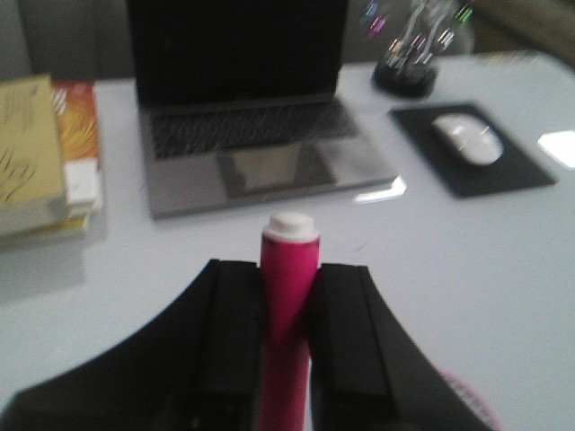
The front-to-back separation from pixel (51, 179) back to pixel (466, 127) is 23.1 cm.
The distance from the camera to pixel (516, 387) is 37.0 cm.
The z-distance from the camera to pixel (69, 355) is 35.1 cm.
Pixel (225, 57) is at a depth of 59.9 cm.
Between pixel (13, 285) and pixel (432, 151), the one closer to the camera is pixel (13, 285).
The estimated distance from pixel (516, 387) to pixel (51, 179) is 43.7 cm.
